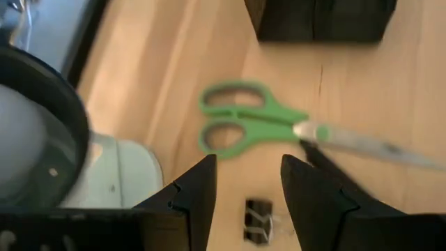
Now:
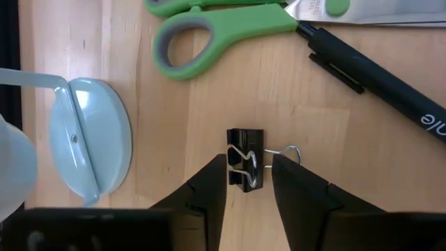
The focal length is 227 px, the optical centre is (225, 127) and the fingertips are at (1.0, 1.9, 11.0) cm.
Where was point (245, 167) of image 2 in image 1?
[259, 225]
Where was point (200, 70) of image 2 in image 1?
[230, 154]
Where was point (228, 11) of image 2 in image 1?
[256, 122]
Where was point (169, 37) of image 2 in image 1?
[212, 129]
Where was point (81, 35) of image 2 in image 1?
[135, 108]
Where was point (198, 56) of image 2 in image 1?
[231, 145]
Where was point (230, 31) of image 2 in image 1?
[256, 134]
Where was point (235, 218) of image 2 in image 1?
out of view
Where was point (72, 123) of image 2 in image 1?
[113, 176]
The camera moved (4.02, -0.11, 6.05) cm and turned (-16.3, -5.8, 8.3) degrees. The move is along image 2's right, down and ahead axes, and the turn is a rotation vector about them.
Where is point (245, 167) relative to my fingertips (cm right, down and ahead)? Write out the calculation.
Same point in image 1: (259, 225)
Lens distortion: small
Without the rotation = (259, 225) rotated by (16.3, 5.8, -8.3) degrees = (288, 149)
Shift in x = 288 - 245 = 43 px
Pixels from centre = 288 - 225 = 63 px
Depth = (focal length * move right - pixels from centre * move ahead) / shift = (227 * 4.02 - 63 * 6.05) / 43 = (912.54 - 381.15) / 43 = 531.39 / 43 = 12.4 cm
Right of the camera = (x - centre x) * depth / focal length = (245 - 225) * 12.4 / 227 = 1.1 cm
Down from the camera = (y - centre y) * depth / focal length = (167 - 127) * 12.4 / 227 = 2.2 cm
From the fingertips = (right, down, depth) - fingertips = (1.1, 2.2, 12.4) - (1.0, 1.9, 11.0) = (0.1, 0.3, 1.4) cm
If I closed now, would that point be between the fingertips? maybe
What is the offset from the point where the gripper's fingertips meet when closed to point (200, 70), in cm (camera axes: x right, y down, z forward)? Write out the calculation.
Same point in image 1: (230, 154)
Lens distortion: small
Without the rotation = (230, 154) rotated by (16.3, 5.8, -8.3) degrees = (252, 86)
Shift in x = 252 - 200 = 52 px
Pixels from centre = 252 - 225 = 27 px
Depth = (focal length * move right - pixels from centre * move ahead) / shift = (227 * 4.02 - 27 * 6.05) / 52 = (912.54 - 163.35) / 52 = 749.19 / 52 = 14.4 cm
Right of the camera = (x - centre x) * depth / focal length = (200 - 225) * 14.4 / 227 = -1.6 cm
Down from the camera = (y - centre y) * depth / focal length = (70 - 127) * 14.4 / 227 = -3.6 cm
From the fingertips = (right, down, depth) - fingertips = (-1.6, -3.6, 14.4) - (1.0, 1.9, 11.0) = (-2.6, -5.5, 3.4) cm
If I closed now, would that point be between the fingertips? no
